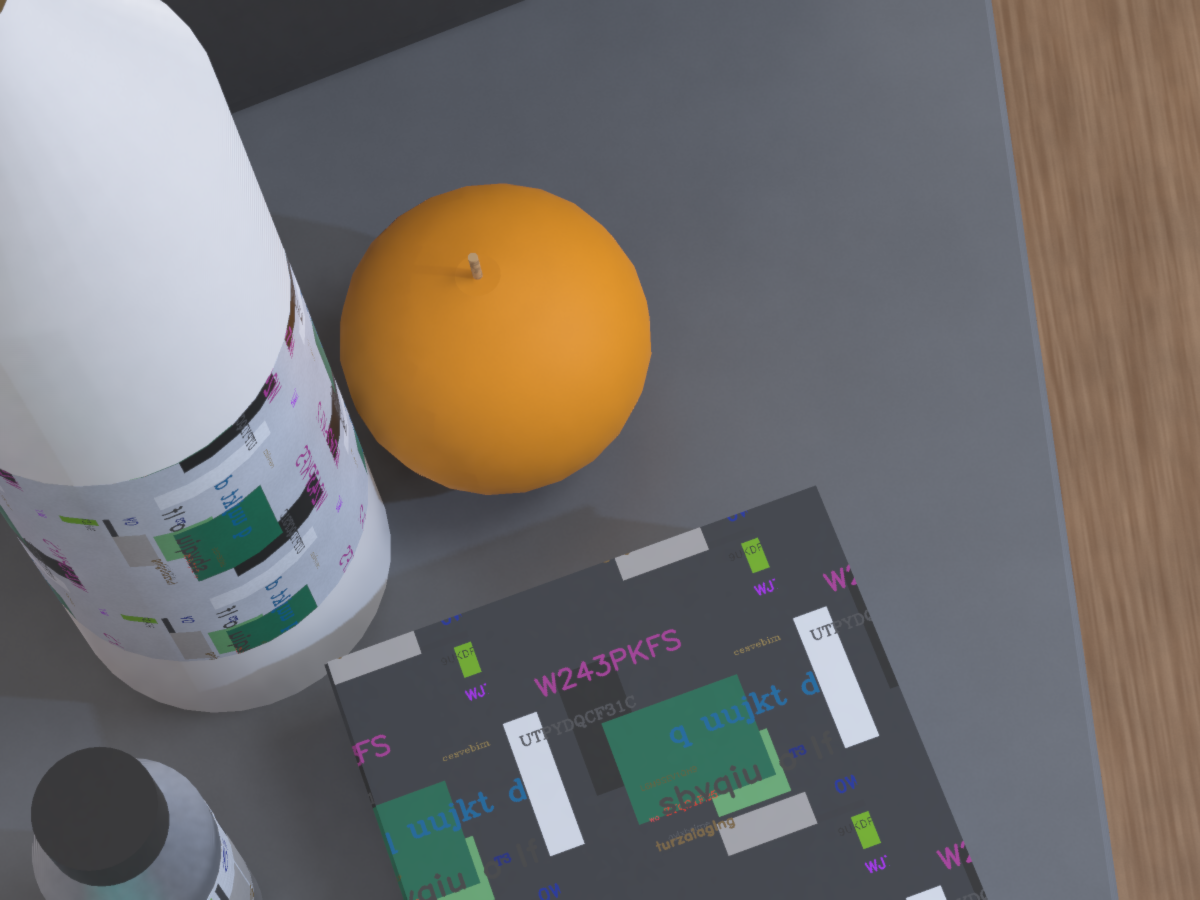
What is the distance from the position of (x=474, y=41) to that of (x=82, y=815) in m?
0.287

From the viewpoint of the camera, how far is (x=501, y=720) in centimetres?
84.9

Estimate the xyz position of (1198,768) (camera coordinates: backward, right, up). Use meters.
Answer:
(-1.794, 0.318, -0.169)

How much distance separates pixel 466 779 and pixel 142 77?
23.6 centimetres

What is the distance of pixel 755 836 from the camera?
32.71 inches

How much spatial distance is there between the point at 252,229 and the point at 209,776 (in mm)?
212

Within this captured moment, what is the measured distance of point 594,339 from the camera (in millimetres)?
858

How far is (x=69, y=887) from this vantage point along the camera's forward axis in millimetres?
796

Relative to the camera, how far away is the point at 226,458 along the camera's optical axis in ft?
2.511

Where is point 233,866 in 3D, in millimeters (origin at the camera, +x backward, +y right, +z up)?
(-833, -90, -103)

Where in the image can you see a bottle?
(130, 834)

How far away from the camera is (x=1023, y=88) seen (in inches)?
77.38

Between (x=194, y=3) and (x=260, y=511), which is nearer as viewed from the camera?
(x=260, y=511)

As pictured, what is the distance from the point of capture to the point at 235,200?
27.89 inches

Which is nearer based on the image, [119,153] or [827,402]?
[119,153]

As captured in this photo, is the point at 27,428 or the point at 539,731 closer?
the point at 27,428

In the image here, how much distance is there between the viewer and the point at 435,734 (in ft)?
2.785

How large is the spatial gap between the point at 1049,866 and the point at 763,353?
0.533 ft
